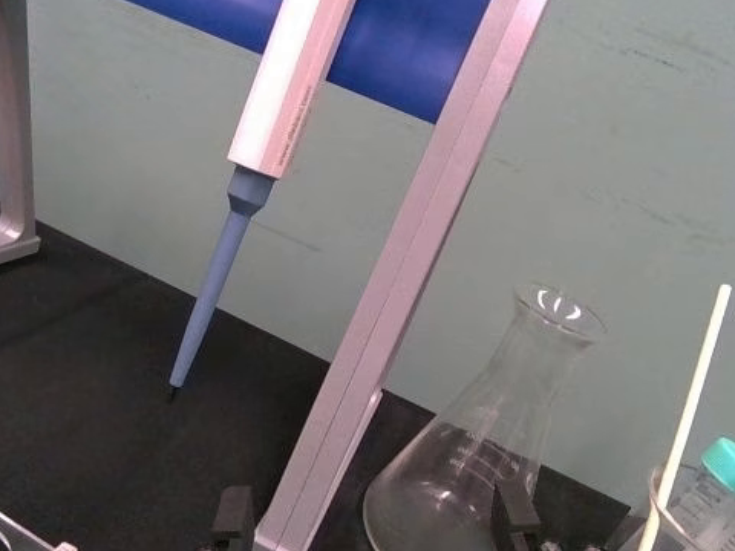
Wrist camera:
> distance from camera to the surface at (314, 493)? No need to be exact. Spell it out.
twenty-six centimetres
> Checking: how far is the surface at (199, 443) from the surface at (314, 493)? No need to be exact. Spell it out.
ten centimetres
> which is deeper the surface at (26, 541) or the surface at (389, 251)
the surface at (389, 251)
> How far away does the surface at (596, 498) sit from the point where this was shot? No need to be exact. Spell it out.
forty-one centimetres
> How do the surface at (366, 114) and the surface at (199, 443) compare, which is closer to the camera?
the surface at (199, 443)
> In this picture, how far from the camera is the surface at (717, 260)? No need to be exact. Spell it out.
fifty-nine centimetres
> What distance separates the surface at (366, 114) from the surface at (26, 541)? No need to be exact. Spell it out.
fifty-six centimetres
